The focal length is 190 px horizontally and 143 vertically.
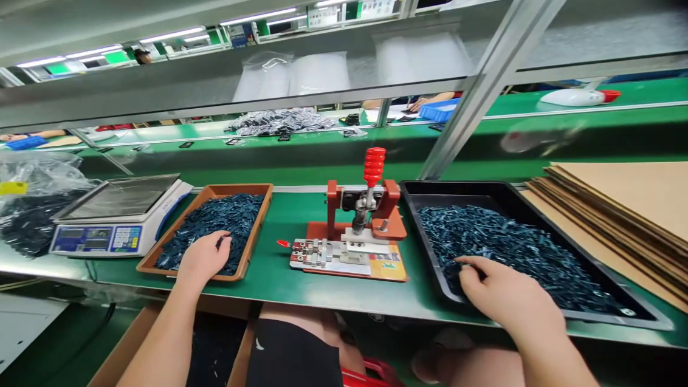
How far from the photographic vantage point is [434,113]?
1.144 meters

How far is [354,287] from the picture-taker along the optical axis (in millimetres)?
414

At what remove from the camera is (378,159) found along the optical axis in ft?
0.795

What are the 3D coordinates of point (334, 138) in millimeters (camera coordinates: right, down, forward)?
(-56, -393, 1043)

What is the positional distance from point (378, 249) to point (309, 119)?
1.095 meters

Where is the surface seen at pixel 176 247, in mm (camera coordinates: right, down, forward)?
(-411, 184, 383)

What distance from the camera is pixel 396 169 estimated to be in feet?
6.038

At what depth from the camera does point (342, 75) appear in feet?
1.430

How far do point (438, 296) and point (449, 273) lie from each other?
0.206ft

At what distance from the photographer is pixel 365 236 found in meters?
0.380

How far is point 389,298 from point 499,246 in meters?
0.260

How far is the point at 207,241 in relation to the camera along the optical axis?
32.3 centimetres

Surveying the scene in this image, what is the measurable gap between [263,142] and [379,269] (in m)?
1.039

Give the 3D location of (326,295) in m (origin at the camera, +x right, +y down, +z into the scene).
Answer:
(-0.037, 0.275, 0.400)

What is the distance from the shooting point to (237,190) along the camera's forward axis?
1.945 feet

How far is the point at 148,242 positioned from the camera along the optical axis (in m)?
0.390

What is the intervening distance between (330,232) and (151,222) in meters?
0.498
